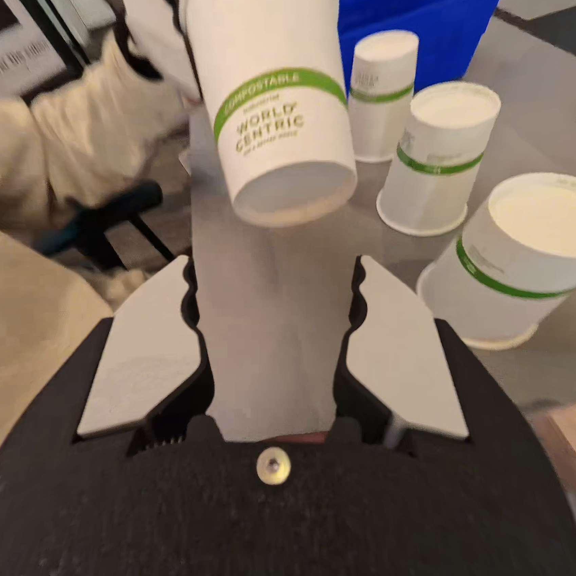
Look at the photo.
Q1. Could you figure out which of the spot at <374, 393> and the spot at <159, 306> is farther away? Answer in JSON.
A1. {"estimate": "spot at <159, 306>"}

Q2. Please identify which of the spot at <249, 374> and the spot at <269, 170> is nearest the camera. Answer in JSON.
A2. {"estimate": "spot at <269, 170>"}

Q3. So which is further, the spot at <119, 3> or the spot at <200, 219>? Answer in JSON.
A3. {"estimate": "spot at <200, 219>"}

